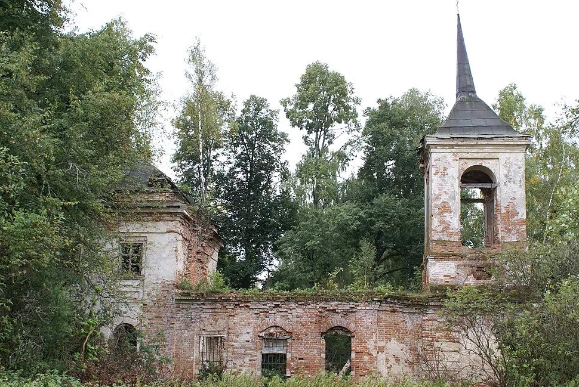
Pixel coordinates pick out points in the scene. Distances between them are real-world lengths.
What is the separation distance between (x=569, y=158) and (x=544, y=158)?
1.22 metres

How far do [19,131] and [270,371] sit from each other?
9.37 meters

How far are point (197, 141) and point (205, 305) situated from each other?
12.6m

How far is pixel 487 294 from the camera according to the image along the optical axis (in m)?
14.1

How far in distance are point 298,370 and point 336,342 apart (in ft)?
25.3

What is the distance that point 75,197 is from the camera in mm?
14256

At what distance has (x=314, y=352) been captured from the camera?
55.1ft

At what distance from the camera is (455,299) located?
49.1 feet

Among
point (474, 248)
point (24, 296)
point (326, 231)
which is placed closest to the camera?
point (24, 296)

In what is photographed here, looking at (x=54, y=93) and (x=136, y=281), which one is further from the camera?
(x=136, y=281)

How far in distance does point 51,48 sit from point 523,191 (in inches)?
500

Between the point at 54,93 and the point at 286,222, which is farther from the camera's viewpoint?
the point at 286,222

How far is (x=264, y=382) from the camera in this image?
1208 centimetres

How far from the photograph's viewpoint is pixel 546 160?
96.8ft

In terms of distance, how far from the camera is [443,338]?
16.1 metres

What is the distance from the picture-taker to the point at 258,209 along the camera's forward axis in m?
31.3

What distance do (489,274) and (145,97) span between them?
10.9 meters

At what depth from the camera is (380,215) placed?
26.7 m

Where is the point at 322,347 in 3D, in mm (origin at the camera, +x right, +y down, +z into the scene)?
(879, 4174, 16841)

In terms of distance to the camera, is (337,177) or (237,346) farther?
(337,177)

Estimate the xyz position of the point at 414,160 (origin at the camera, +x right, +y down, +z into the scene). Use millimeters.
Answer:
(5687, -1493, 28319)

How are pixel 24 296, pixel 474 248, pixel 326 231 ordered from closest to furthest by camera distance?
pixel 24 296
pixel 474 248
pixel 326 231

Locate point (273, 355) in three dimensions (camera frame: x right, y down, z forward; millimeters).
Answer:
(-538, 5333, 20529)
